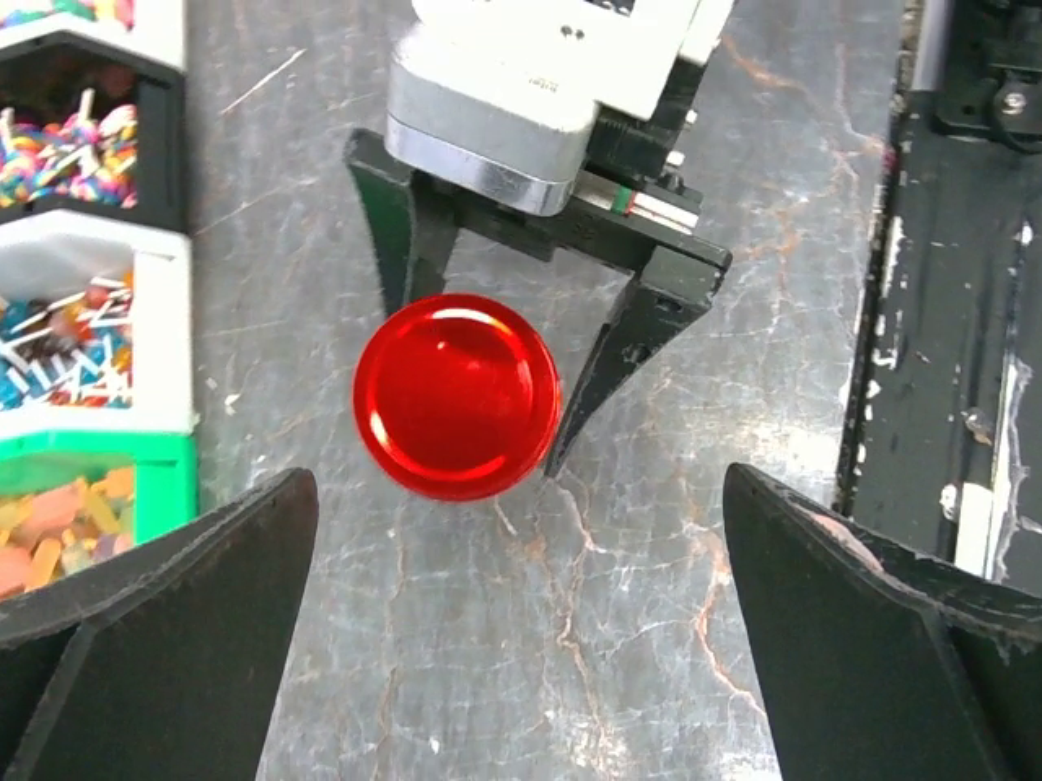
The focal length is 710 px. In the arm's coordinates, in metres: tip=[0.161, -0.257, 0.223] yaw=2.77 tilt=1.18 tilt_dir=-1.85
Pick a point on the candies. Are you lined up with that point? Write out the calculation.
Candies: pixel (4, 342)
Spot straight below the gripper: (611, 551)
Offset right in the picture ~ -0.354 m
Offset up in the picture ~ 0.126 m
Picture right, in the arm's axes = (cos(yaw), sin(yaw)) = (cos(2.77), sin(2.77)) = (-0.932, 0.363)
Picture up, in the arm's axes = (-sin(yaw), cos(yaw)) = (-0.363, -0.932)
Move = offset right * picture right + offset up * picture up = -0.354 * (-0.932, 0.363) + 0.126 * (-0.363, -0.932) = (0.284, -0.246) m
Target = tip + move = (0.161, -0.257) + (0.284, -0.246) = (0.445, -0.503) m
Distance to move = sqrt(0.284**2 + (-0.246)**2) = 0.376 m
Lined up (within 0.02 m)? 0.376 >= 0.02, so no
